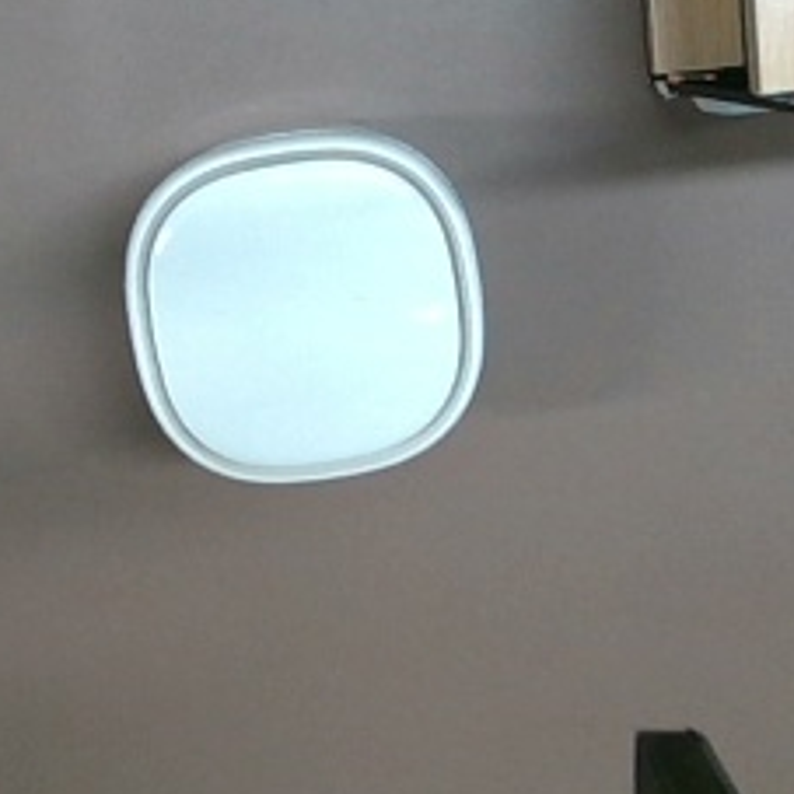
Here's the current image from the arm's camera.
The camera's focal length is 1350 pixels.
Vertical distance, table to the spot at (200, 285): 5.5in
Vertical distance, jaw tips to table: 19.4in
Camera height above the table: 25.1in
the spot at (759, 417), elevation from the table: 0.0in
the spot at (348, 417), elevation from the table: 5.6in
